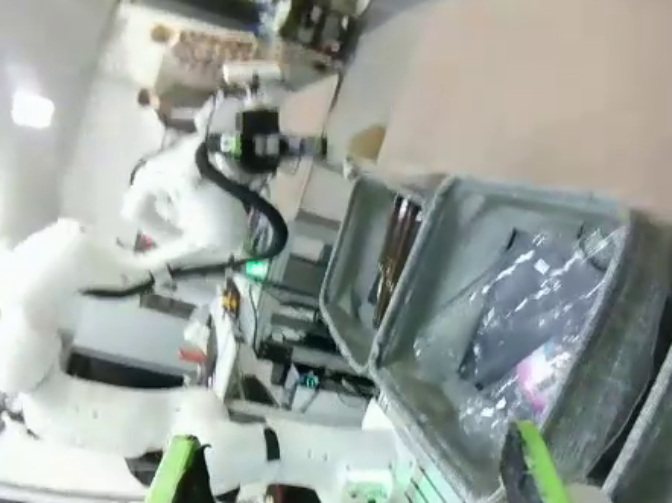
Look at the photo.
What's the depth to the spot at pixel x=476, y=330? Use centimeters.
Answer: 56.6 centimeters
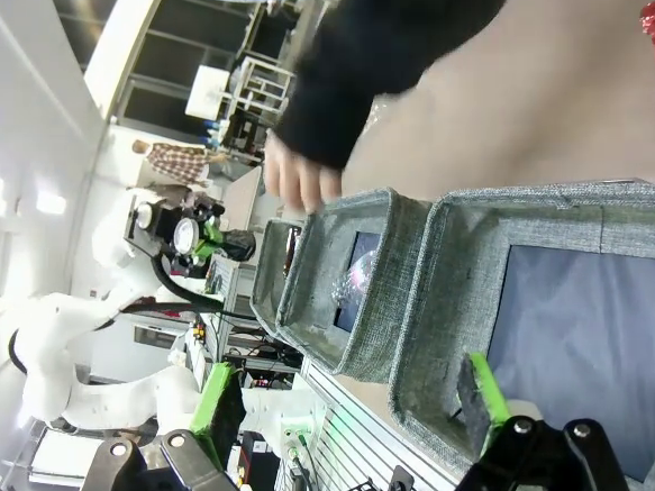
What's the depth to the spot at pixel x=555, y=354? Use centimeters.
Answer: 29.8 centimeters
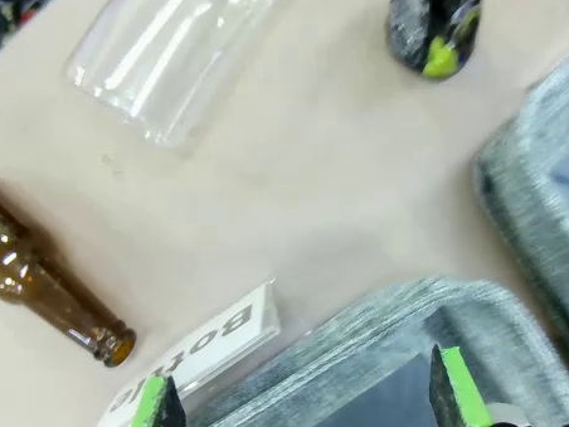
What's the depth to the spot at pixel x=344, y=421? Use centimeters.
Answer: 22.7 centimeters
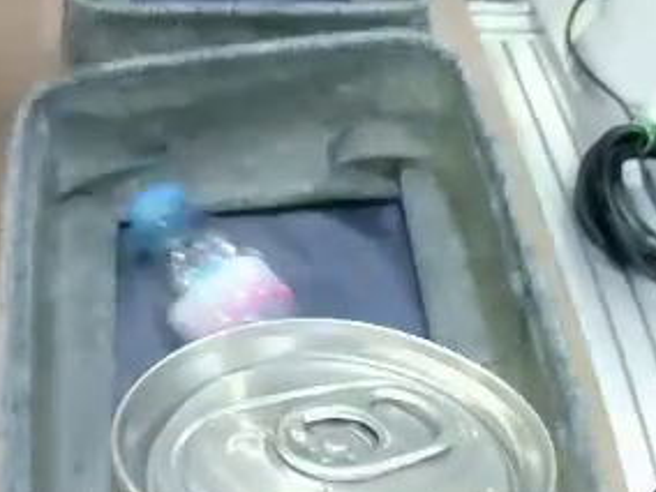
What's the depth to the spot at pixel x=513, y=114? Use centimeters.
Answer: 73.8 centimeters
